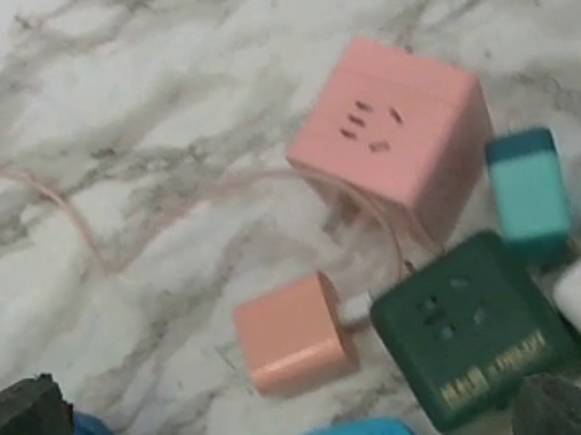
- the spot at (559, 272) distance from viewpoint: 32.3 cm
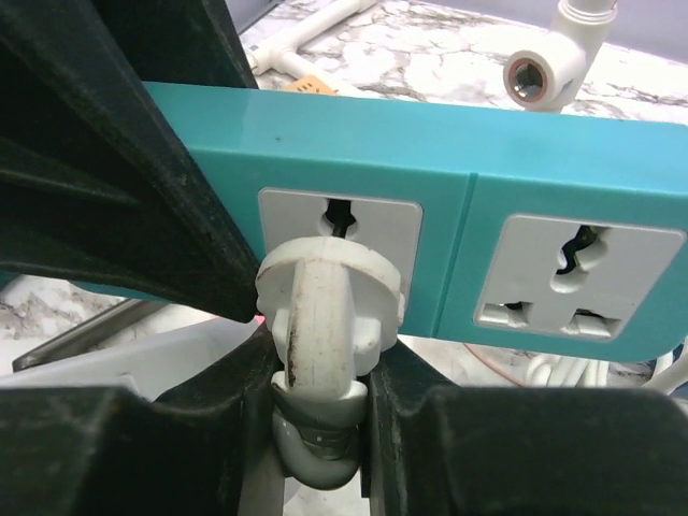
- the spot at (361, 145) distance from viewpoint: 8.2 cm
